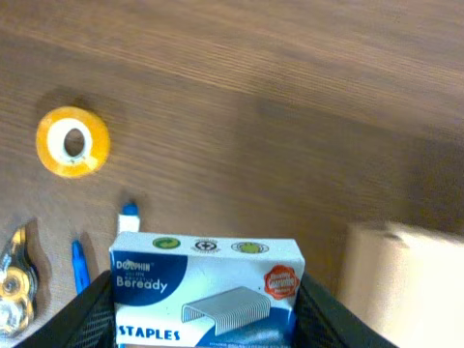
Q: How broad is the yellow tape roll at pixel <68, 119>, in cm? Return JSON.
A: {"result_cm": 5.6}
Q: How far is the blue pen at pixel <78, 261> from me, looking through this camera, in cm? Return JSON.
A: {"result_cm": 26.7}
